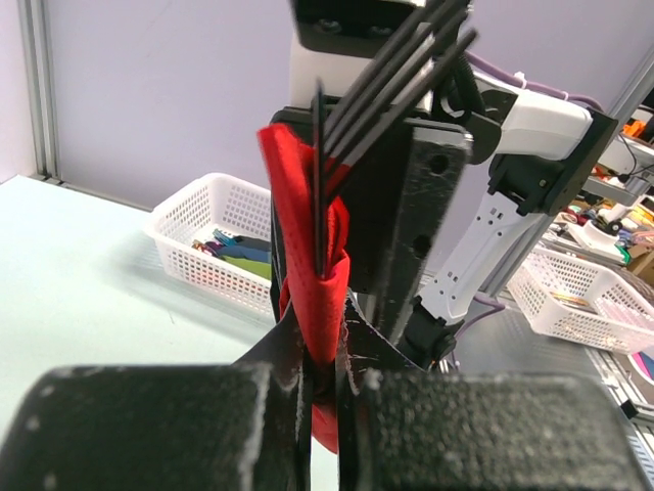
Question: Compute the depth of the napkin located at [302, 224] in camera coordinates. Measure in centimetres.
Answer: 8.7

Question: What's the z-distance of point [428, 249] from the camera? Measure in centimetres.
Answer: 16.7

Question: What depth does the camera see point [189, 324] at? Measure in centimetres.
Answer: 61.7

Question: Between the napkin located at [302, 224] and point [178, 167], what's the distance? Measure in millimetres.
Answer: 834

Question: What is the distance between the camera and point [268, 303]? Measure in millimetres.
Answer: 639

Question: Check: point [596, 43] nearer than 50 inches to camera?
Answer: Yes

